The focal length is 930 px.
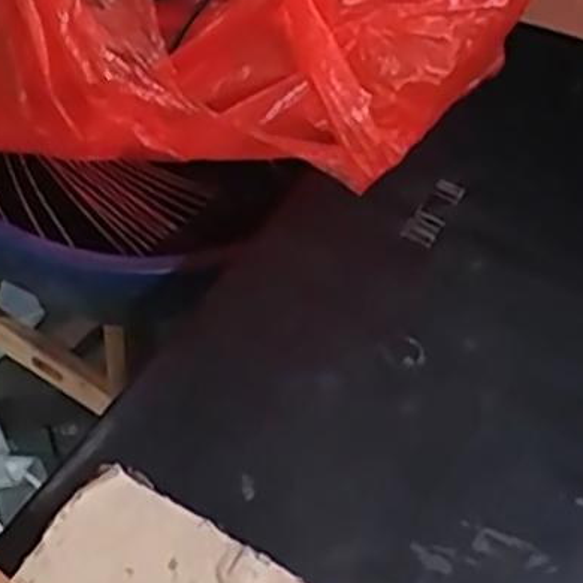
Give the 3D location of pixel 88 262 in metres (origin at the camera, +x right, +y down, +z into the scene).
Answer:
(-0.096, -0.014, 0.430)

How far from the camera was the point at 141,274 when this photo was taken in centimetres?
42.9

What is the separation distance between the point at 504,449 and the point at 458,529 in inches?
1.45

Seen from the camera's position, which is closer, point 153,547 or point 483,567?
point 153,547

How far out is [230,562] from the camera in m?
0.24

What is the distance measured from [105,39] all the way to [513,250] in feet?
0.59

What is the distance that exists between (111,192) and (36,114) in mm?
149

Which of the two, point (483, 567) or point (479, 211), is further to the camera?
point (479, 211)

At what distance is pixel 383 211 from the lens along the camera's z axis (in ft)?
1.28

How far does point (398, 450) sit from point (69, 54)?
187 mm

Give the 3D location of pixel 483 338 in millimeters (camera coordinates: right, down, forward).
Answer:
(67, 16, 347)

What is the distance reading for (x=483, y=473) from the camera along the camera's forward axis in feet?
1.00

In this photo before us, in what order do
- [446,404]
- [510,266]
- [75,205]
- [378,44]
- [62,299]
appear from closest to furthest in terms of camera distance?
[378,44]
[446,404]
[510,266]
[62,299]
[75,205]

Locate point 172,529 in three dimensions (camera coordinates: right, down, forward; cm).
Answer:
(-3.1, 6.1, 24.5)

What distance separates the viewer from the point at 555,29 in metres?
0.50

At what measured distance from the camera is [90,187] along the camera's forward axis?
501mm

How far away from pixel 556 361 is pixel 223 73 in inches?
6.35

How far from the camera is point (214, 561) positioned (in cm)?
24.1

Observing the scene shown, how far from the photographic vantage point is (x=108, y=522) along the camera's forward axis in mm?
241

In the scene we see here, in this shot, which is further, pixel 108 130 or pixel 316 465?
pixel 108 130

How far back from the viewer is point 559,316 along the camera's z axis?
0.36 metres

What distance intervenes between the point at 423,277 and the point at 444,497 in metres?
0.10

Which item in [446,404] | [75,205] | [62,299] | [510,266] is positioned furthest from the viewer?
[75,205]
